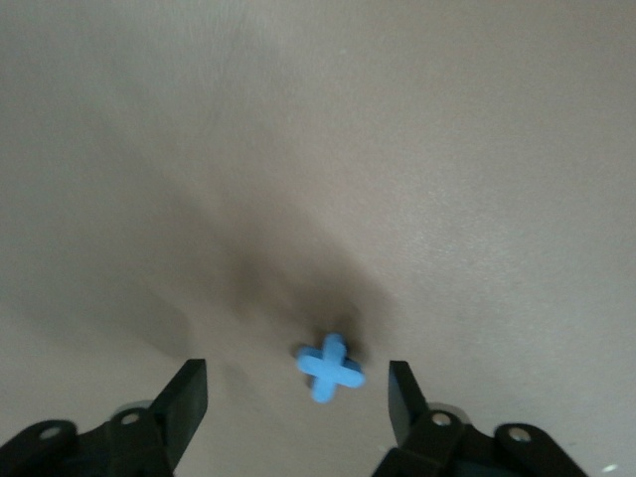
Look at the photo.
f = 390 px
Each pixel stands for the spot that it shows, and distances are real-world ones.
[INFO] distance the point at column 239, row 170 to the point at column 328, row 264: 5.3 centimetres
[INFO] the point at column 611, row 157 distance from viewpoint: 15.7 centimetres
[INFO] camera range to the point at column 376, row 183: 15.7 centimetres
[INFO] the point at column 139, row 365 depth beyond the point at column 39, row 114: 2.2 centimetres
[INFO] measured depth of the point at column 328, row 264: 16.3 centimetres
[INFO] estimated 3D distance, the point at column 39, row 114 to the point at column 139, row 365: 10.9 centimetres
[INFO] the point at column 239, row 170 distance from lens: 15.4 centimetres
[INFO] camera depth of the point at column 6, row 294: 16.0 centimetres
